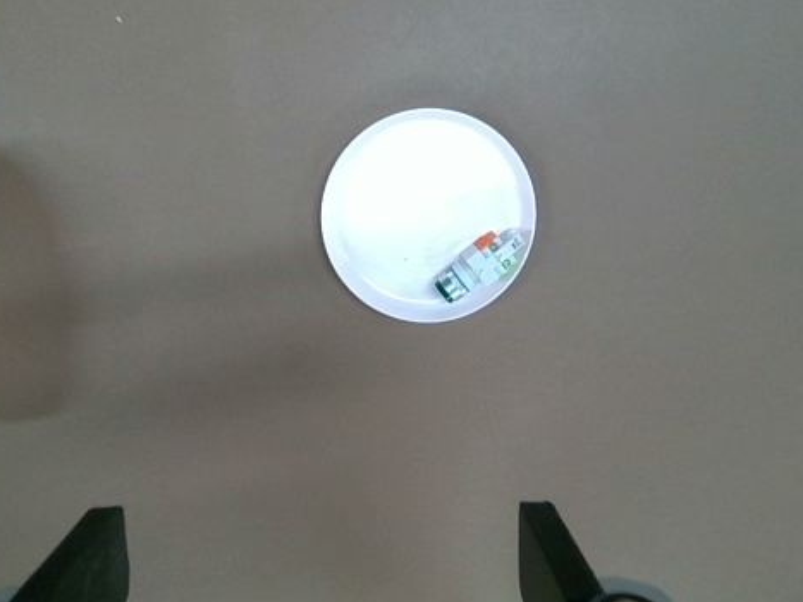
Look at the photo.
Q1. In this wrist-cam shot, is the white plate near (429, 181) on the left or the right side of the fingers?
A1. right

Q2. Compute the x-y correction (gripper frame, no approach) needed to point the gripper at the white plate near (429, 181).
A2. Move 69 mm to the right and 92 mm up.

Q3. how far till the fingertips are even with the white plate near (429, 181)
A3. 429 mm along the approach axis.

